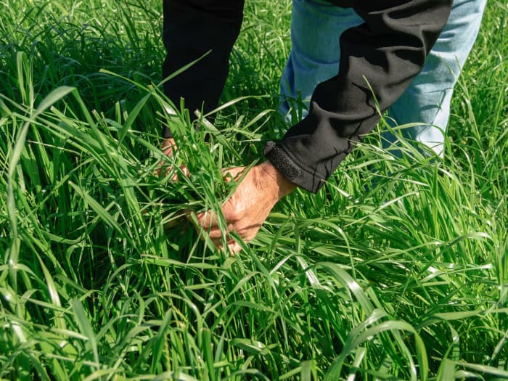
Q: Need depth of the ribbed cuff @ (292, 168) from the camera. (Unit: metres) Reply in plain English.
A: The z-distance from the camera to the ribbed cuff @ (292, 168) is 1.38 m.
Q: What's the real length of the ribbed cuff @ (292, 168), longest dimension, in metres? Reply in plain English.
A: The real-world length of the ribbed cuff @ (292, 168) comes to approximately 0.10 m.
